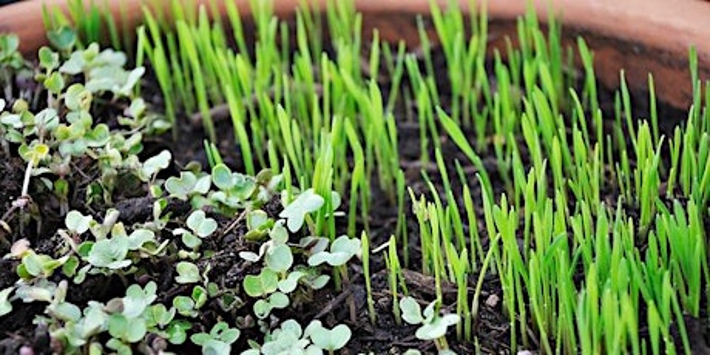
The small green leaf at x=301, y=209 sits 0.613 meters from the camera.
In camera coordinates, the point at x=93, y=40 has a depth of 0.777 meters.
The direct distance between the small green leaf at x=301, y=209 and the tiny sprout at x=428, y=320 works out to 0.060 meters.
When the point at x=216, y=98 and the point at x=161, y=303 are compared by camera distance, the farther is the point at x=216, y=98.
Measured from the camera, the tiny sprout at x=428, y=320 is 0.592 meters away.
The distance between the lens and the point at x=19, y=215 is 0.643 meters.
